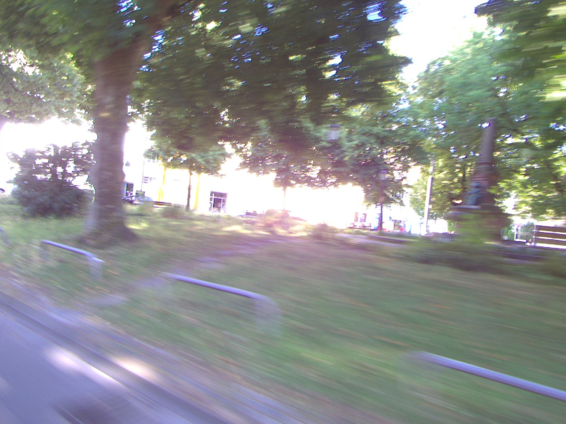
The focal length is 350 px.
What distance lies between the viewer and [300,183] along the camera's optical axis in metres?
23.5

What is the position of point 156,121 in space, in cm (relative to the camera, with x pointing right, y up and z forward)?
(-357, 245, 988)

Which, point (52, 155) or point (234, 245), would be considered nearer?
point (234, 245)

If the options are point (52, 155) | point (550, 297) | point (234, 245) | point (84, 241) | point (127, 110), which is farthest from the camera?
point (52, 155)

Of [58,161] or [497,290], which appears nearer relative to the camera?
[497,290]

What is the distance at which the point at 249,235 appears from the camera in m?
9.39

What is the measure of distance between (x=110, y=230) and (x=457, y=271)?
21.9 ft

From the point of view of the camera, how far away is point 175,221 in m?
11.7

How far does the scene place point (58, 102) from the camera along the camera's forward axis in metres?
18.4

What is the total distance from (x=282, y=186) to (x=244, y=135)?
13.7 metres

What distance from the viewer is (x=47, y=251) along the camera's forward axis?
6461 mm

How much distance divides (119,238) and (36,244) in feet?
5.21

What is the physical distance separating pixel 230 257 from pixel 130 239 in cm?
213

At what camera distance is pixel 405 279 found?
18.6ft

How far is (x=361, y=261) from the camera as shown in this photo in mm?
6632

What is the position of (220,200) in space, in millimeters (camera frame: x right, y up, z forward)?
(-11106, 1973, 61991)

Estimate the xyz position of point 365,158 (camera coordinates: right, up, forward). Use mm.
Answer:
(5856, 3695, 25057)

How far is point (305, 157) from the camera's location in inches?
396

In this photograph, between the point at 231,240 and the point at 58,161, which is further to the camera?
the point at 58,161

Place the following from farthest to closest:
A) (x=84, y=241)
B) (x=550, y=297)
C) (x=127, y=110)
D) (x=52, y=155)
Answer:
(x=52, y=155) > (x=127, y=110) > (x=84, y=241) > (x=550, y=297)

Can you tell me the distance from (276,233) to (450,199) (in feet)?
82.0

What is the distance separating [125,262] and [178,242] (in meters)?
1.79

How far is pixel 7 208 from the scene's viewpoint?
1193cm
